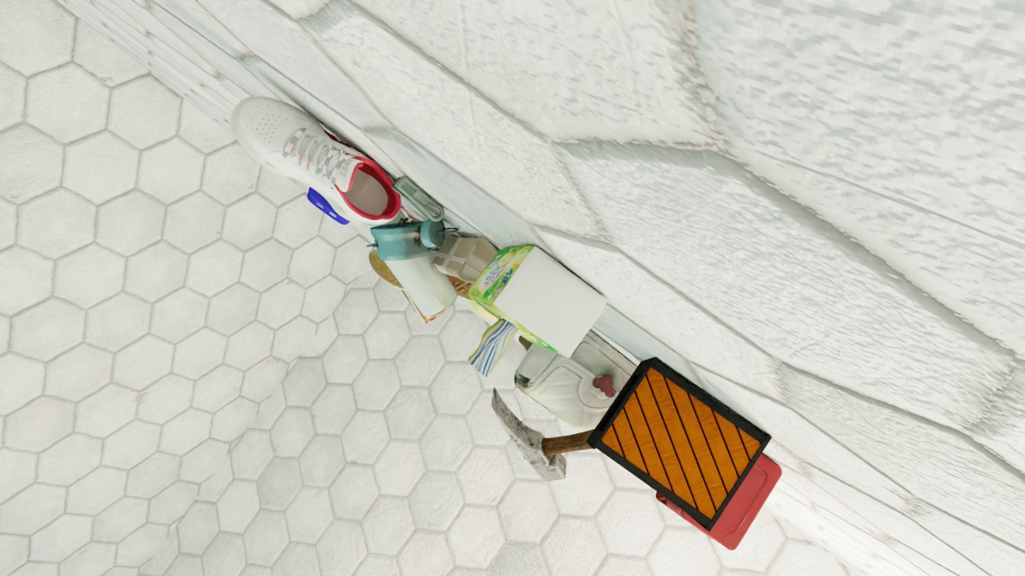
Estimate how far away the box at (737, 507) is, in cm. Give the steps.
Opposite edges: (762, 454), (708, 536)
Real size across the line of sight ≈ 15.3 cm
Size in pixels = sqrt((762 - 708)^2 + (536 - 454)^2) = 98 px
Focal length ≈ 730 px
Depth = focal length * real size / size in pixels = 730 * 15.3 / 98 = 114.0 cm
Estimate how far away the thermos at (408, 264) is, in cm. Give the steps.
Opposite edges: (408, 221), (426, 321)
Real size across the line of sight ≈ 15.3 cm
Size in pixels = sqrt((426 - 408)^2 + (321 - 221)^2) = 102 px
Depth = focal length * real size / size in pixels = 730 * 15.3 / 102 = 109.5 cm
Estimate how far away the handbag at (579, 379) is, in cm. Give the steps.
Opposite edges: (527, 347), (610, 404)
Real size across the line of sight ≈ 15.9 cm
Size in pixels = sqrt((610 - 527)^2 + (404 - 347)^2) = 101 px
Depth = focal length * real size / size in pixels = 730 * 15.9 / 101 = 114.9 cm
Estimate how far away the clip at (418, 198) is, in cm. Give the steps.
Opposite edges: (395, 179), (442, 218)
Real size across the line of sight ≈ 7.8 cm
Size in pixels = sqrt((442 - 395)^2 + (218 - 179)^2) = 61 px
Depth = focal length * real size / size in pixels = 730 * 7.8 / 61 = 93.3 cm
